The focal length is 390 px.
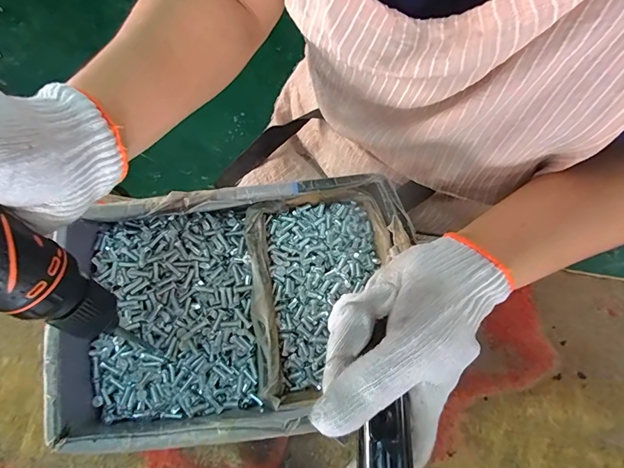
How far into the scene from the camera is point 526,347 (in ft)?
1.069

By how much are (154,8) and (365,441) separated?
301 mm

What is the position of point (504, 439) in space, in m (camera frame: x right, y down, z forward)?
(0.150, 0.159, 0.304)

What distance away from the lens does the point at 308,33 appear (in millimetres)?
220

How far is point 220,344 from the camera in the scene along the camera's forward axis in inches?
12.10

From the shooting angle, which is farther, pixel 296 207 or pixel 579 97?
pixel 296 207

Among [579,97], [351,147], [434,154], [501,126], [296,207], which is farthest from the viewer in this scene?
[351,147]

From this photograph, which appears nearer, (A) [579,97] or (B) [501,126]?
(A) [579,97]

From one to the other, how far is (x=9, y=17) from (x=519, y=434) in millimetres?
1832

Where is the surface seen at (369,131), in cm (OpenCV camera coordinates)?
(4.3, -7.7, 29.6)

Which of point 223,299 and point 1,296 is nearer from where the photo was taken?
point 1,296

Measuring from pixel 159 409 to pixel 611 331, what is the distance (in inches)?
14.40

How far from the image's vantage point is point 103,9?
134.4 centimetres

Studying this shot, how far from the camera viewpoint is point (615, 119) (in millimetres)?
205

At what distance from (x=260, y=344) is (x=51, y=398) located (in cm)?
14.1

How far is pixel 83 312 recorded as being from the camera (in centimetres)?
21.7

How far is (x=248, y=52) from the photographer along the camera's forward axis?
1.068 feet

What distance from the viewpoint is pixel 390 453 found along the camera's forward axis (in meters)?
0.205

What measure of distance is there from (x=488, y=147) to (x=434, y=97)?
0.057m

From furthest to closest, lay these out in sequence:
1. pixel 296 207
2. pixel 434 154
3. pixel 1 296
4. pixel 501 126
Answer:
pixel 296 207
pixel 434 154
pixel 501 126
pixel 1 296

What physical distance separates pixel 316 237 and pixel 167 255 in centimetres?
12.1

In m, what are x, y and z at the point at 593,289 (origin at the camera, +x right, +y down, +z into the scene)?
(0.238, 0.047, 0.332)

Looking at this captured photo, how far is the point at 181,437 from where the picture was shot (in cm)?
25.2
